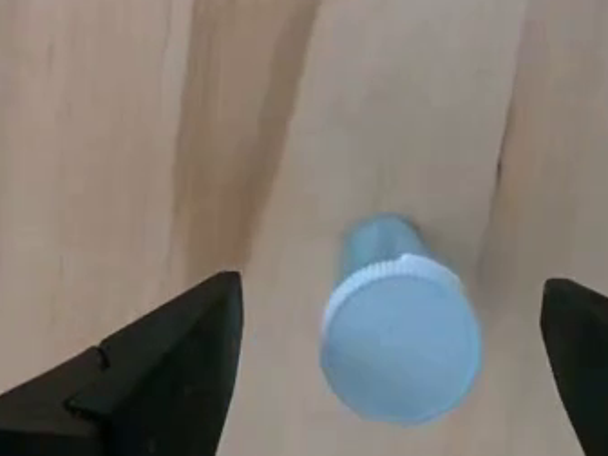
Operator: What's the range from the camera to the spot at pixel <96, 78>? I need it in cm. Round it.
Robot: 16cm or so.
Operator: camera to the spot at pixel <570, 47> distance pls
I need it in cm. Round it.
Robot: The camera is 15cm from the spot at pixel <570, 47>.
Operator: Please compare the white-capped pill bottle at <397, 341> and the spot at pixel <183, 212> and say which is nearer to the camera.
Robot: It's the white-capped pill bottle at <397, 341>.
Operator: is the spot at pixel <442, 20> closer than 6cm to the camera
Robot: no
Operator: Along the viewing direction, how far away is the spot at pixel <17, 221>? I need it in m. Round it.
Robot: I'd estimate 0.17m.
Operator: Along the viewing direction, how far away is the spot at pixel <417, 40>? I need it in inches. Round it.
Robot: Its depth is about 6in.
